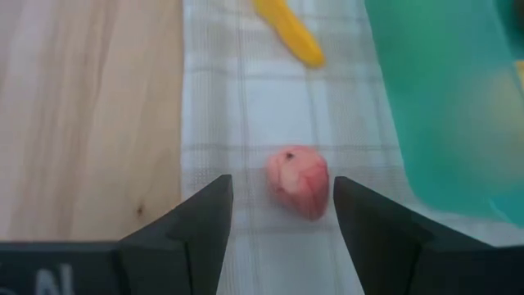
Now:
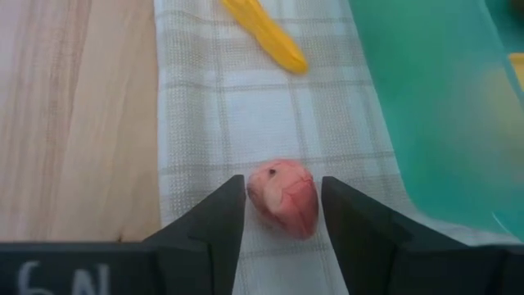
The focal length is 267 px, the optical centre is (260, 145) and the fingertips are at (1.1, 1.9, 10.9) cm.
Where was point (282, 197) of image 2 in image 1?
[298, 179]
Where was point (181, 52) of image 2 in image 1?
[206, 38]
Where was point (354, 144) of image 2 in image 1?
[363, 136]
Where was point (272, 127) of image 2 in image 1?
[288, 115]
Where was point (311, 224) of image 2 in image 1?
[321, 207]
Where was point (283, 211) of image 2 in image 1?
[298, 192]
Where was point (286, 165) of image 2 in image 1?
[302, 151]
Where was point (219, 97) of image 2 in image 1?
[240, 85]
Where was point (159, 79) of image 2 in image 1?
[184, 63]
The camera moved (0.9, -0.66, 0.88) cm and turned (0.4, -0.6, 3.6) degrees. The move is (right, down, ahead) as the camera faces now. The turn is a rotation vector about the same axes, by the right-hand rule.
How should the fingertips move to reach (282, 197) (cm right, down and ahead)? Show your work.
Same point in image 1: (298, 179)
Lens distortion: small
Corrected for the turn = (298, 179) rotated by (-0.4, 0.6, -3.6) degrees = (303, 178)
Disparity in x = 303 - 282 = 21 px
Pixels from centre = 303 - 260 = 43 px
Depth = (focal length × move right - pixels from centre × move ahead) / disparity = (267 × 0.9 - 43 × 0.88) / 21 = (240.3 - 37.84) / 21 = 202.46 / 21 = 9.6 cm
Right of the camera = (x - centre x) × depth / focal length = (282 - 260) × 9.6 / 267 = 0.8 cm
Down from the camera = (y - centre y) × depth / focal length = (197 - 145) × 9.6 / 267 = 1.9 cm
Offset = (right, down, depth) - fingertips = (0.8, 1.9, 9.6) - (1.1, 1.9, 10.9) = (-0.3, 0.0, -1.3) cm
If I closed now, would that point be between the fingertips? yes
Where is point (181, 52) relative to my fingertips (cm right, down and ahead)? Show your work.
Same point in image 1: (206, 38)
Lens distortion: small
Corrected for the turn = (206, 38) rotated by (-0.4, 0.6, -3.6) degrees = (203, 44)
Disparity in x = 203 - 181 = 22 px
Pixels from centre = 203 - 260 = -57 px
Depth = (focal length × move right - pixels from centre × move ahead) / disparity = (267 × 0.9 - (-57) × 0.88) / 22 = (240.3 - (-50.16)) / 22 = 290.46 / 22 = 13.2 cm
Right of the camera = (x - centre x) × depth / focal length = (181 - 260) × 13.2 / 267 = -3.9 cm
Down from the camera = (y - centre y) × depth / focal length = (52 - 145) × 13.2 / 267 = -4.6 cm
Offset = (right, down, depth) - fingertips = (-3.9, -4.6, 13.2) - (1.1, 1.9, 10.9) = (-5.0, -6.5, 2.3) cm
If I closed now, would that point be between the fingertips? no
